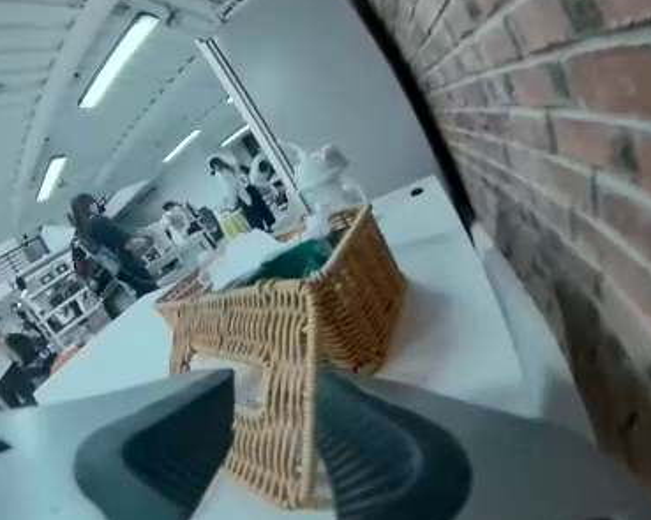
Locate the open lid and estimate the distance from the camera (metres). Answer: not visible
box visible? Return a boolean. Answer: true
